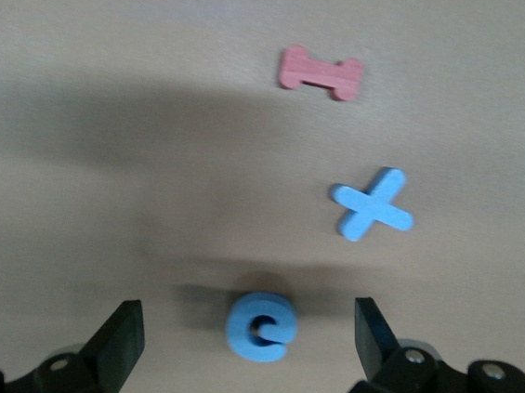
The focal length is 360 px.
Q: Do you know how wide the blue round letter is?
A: My estimate is 32 mm.
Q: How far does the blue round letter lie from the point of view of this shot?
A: I'd estimate 163 mm.
